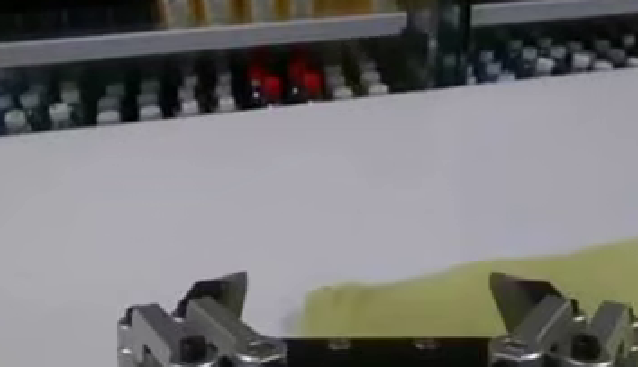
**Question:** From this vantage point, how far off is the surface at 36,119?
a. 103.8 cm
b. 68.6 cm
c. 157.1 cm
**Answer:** a. 103.8 cm

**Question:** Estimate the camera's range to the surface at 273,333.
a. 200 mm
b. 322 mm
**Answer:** b. 322 mm

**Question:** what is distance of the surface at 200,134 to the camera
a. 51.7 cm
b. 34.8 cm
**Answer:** a. 51.7 cm

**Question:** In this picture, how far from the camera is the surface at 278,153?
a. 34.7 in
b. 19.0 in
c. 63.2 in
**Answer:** b. 19.0 in

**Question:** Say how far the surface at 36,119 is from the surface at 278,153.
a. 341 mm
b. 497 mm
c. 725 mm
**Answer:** c. 725 mm

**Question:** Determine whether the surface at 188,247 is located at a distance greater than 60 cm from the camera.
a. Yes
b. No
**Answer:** b. No

